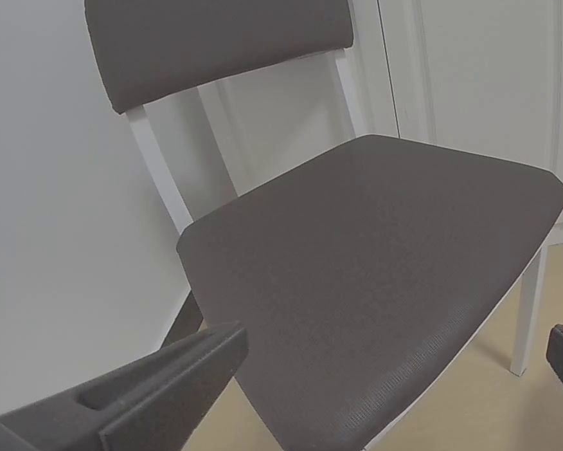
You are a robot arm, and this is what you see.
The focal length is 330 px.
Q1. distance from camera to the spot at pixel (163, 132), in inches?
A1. About 35.2in

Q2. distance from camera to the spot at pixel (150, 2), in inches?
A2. About 14.3in

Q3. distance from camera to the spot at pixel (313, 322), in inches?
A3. About 10.7in

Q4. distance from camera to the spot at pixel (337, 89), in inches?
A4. About 21.9in

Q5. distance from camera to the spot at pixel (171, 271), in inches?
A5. About 35.0in

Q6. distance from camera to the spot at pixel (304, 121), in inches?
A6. About 26.0in

